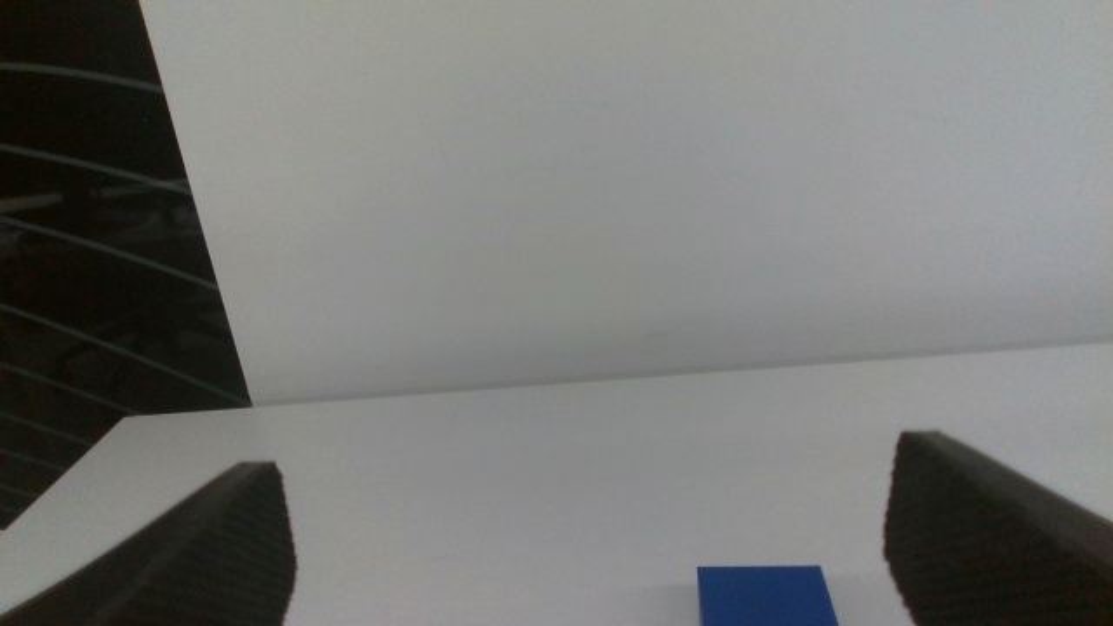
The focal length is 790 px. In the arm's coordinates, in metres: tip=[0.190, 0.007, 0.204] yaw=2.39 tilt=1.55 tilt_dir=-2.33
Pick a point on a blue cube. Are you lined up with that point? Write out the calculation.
Blue cube: at (767, 595)
Spot straight below the gripper: below the image
Error right in the image ≈ 0.072 m
Error up in the image ≈ 0.150 m
Image right, in the arm's axes = (cos(yaw), sin(yaw)) = (cos(2.39), sin(2.39)) = (-0.731, 0.683)
Image up, in the arm's axes = (-sin(yaw), cos(yaw)) = (-0.683, -0.731)
Move = error right × image right + error up × image up = 0.072 × (-0.731, 0.683) + 0.150 × (-0.683, -0.731) = (-0.155, -0.060) m
New position = tip + move = (0.190, 0.007) + (-0.155, -0.060) = (0.035, -0.053) m
Length of the move = √((-0.155)² + (-0.060)²) = 0.166 m
Lined up (within 0.02 m)? 0.166 ≥ 0.02, so no
